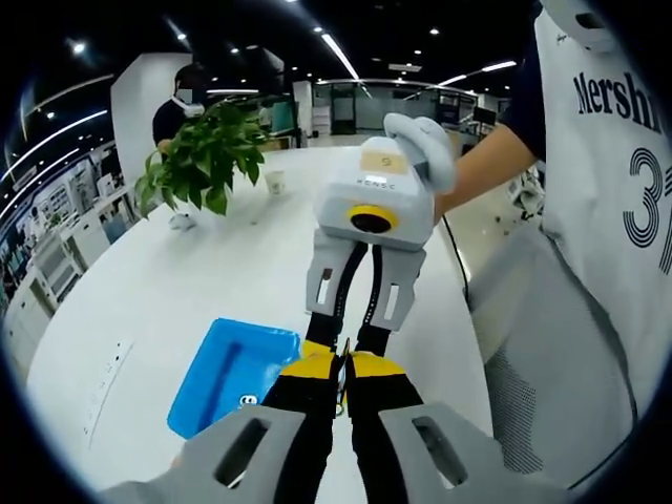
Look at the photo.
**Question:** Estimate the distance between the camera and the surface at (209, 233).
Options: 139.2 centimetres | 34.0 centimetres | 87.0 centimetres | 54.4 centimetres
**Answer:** 54.4 centimetres

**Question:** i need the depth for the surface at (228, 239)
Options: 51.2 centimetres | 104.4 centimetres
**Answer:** 51.2 centimetres

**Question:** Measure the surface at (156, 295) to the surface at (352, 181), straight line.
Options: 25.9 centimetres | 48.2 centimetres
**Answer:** 48.2 centimetres

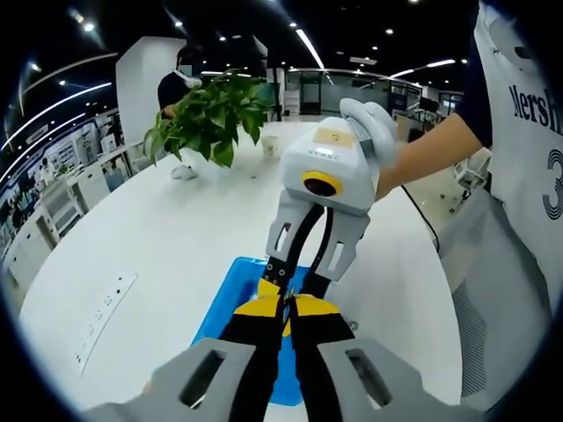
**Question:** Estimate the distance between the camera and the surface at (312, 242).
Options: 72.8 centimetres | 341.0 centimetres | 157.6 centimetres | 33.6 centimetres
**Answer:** 33.6 centimetres

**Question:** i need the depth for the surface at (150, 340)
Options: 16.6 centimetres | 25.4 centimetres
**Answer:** 16.6 centimetres

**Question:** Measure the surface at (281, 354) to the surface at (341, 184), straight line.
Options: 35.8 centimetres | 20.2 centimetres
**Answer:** 20.2 centimetres

